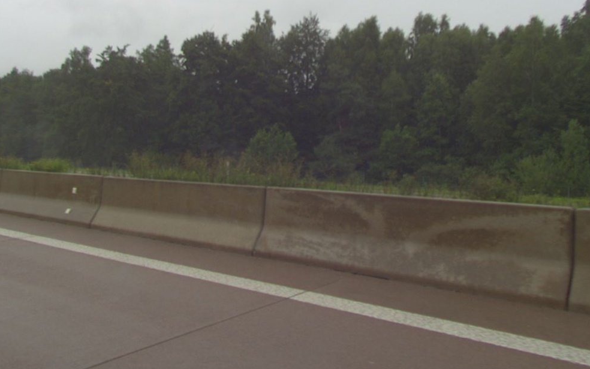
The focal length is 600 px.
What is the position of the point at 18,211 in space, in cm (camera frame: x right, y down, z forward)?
(-512, 49, 1094)

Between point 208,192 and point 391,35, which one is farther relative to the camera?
point 391,35

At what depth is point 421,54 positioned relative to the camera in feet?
246

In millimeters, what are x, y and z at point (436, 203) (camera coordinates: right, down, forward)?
(1392, 174, 6025)

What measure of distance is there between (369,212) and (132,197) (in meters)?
4.20

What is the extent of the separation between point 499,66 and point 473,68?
48.3ft

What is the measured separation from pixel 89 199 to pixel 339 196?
4889 mm

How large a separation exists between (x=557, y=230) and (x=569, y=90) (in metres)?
50.6

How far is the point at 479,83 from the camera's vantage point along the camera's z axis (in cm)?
6009

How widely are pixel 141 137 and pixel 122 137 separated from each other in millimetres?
3569

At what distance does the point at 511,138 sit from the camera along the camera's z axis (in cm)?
5732

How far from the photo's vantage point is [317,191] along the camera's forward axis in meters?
7.40

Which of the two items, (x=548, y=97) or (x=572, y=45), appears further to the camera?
(x=572, y=45)

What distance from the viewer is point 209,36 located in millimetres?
75638

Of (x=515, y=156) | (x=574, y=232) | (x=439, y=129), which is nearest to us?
(x=574, y=232)

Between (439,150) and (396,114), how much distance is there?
6246mm

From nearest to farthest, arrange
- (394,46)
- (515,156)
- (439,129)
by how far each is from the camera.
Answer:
(515,156) → (439,129) → (394,46)

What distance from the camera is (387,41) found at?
75.8 m

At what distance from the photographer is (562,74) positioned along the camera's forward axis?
52.6 metres

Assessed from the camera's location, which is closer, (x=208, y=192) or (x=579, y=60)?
(x=208, y=192)

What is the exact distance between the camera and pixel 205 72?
7278cm

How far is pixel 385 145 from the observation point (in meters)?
63.2

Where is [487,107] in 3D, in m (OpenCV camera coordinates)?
(18.89, -7.44, 59.36)
